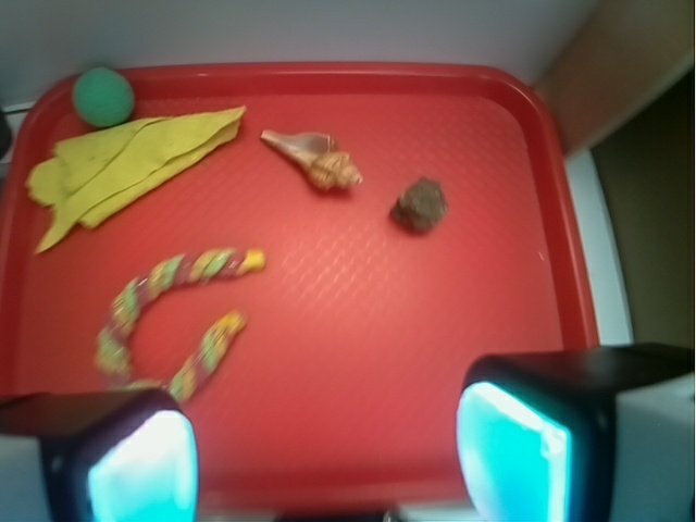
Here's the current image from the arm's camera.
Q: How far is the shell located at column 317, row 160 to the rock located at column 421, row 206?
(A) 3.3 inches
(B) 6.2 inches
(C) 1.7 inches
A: A
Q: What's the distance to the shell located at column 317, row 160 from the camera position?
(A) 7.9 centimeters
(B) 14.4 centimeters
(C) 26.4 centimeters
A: C
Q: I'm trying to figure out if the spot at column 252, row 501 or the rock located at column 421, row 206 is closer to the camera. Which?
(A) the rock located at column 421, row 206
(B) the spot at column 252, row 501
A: B
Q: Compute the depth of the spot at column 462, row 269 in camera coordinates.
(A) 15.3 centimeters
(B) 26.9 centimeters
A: B
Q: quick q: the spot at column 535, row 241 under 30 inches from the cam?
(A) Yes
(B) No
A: A
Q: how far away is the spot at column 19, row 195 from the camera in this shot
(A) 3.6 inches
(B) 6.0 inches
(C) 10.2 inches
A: C
